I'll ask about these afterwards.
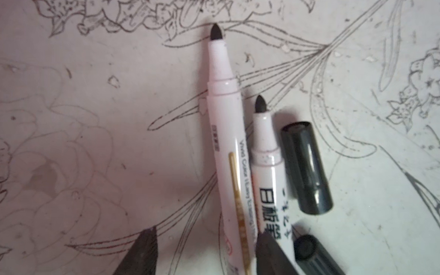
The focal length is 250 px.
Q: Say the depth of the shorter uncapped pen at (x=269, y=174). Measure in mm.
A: 104 millimeters
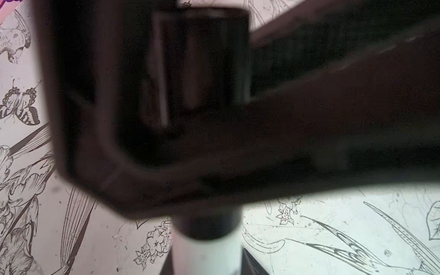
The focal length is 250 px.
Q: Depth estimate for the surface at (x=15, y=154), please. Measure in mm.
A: 328 millimeters
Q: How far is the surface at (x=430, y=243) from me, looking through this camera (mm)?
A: 255 millimeters
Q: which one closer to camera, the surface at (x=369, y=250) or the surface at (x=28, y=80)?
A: the surface at (x=369, y=250)
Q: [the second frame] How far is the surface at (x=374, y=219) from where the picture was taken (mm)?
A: 265 millimeters
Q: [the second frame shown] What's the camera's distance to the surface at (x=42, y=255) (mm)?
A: 290 millimeters
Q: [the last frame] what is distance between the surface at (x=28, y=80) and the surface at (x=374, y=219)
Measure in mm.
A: 471 millimeters
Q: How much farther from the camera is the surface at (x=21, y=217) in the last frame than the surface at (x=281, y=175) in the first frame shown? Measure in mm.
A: 198 millimeters
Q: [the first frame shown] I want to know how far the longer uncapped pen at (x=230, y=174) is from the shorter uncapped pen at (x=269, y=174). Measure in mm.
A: 16 millimeters
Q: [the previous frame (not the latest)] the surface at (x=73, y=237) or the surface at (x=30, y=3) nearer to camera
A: the surface at (x=30, y=3)
